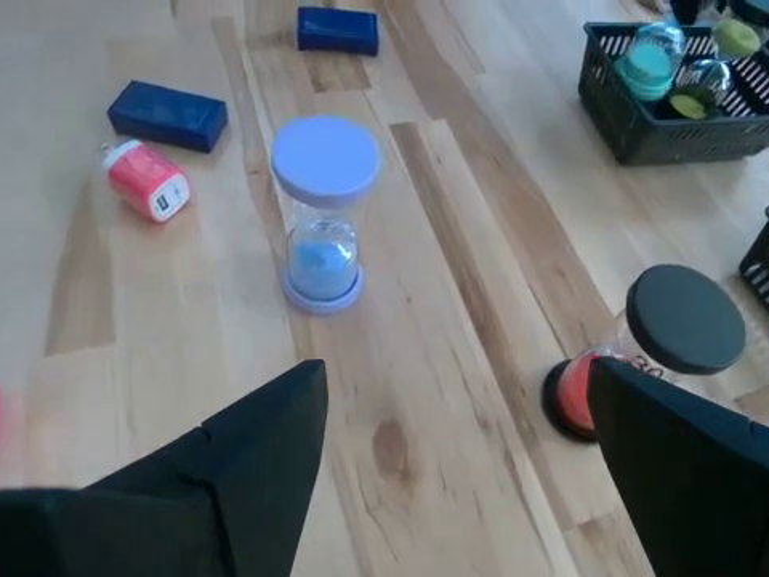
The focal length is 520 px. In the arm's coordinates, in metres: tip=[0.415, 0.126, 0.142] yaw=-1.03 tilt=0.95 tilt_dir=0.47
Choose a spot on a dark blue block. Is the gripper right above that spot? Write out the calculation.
Dark blue block: at (161, 114)
Where the gripper would land: (412, 512)
Gap right in the image ≈ -0.162 m
Gap up in the image ≈ 0.222 m
Image right, in the arm's axes = (cos(yaw), sin(yaw)) = (cos(-1.03), sin(-1.03)) = (0.515, -0.857)
Image up, in the arm's axes = (-sin(yaw), cos(yaw)) = (0.857, 0.515)
Move = gap right × image right + gap up × image up = -0.162 × (0.515, -0.857) + 0.222 × (0.857, 0.515) = (0.107, 0.253) m
Target = tip + move = (0.415, 0.126) + (0.107, 0.253) = (0.522, 0.379) m
Distance to move = √(0.107² + 0.253²) = 0.275 m
Lined up (within 0.02 m)? 0.275 ≥ 0.02, so no
